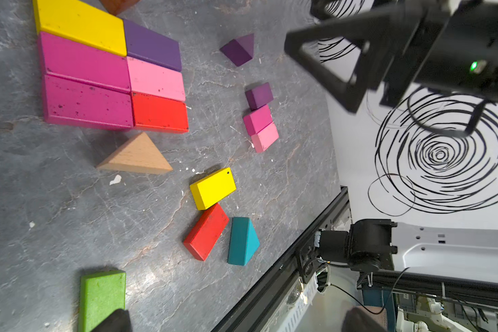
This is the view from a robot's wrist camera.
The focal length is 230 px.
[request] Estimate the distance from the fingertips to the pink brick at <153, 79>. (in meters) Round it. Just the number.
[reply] 0.21
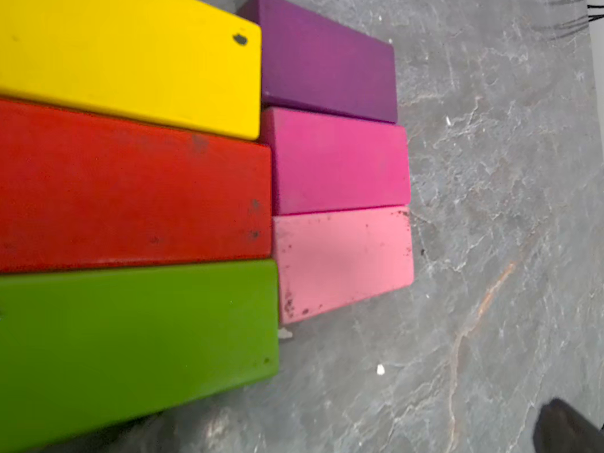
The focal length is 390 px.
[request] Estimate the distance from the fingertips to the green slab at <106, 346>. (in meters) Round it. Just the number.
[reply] 0.06
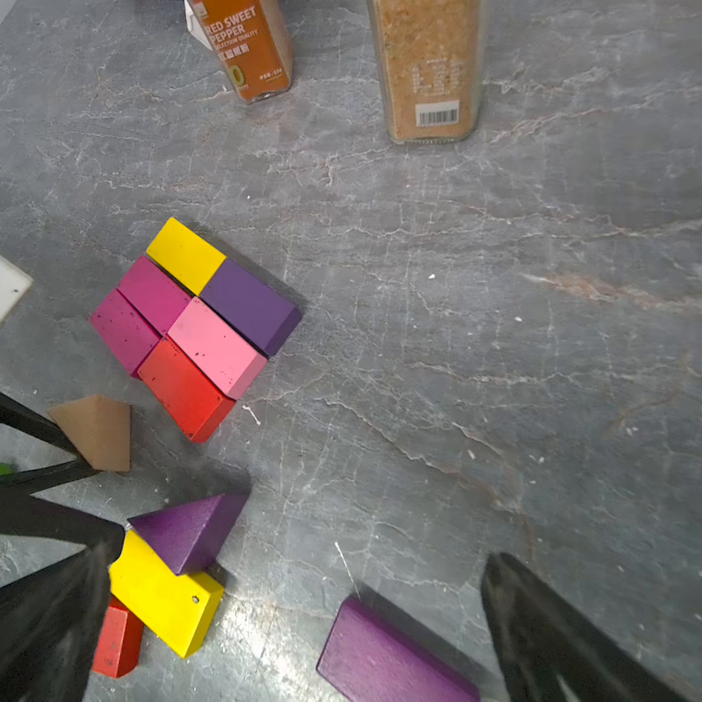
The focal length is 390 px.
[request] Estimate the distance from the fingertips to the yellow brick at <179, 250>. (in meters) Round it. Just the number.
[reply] 0.22
